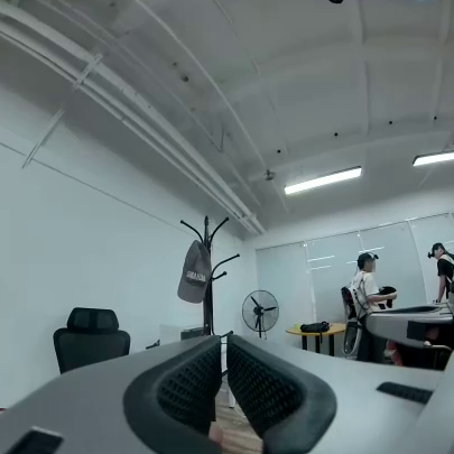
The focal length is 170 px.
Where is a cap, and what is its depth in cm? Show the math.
Location: (197, 262)
Edge pixels: (189, 302), (203, 245)
Size in pixels = sqrt((203 - 189)^2 + (302 - 245)^2) = 59 px
Physical size: about 27.7 cm
Depth = focal length * physical size / size in pixels = 170 * 27.7 / 59 = 79.8 cm
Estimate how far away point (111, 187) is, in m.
1.448
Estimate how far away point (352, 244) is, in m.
3.007
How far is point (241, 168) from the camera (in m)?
3.354
